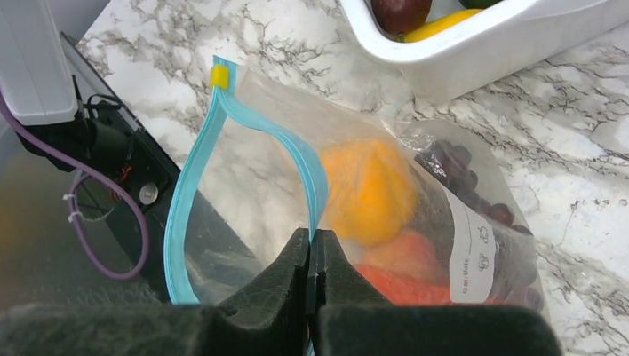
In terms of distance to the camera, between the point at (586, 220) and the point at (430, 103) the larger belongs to the point at (430, 103).
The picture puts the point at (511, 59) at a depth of 314 mm.
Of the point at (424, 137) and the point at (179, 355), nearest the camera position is the point at (179, 355).
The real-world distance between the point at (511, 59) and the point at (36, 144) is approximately 474 mm.
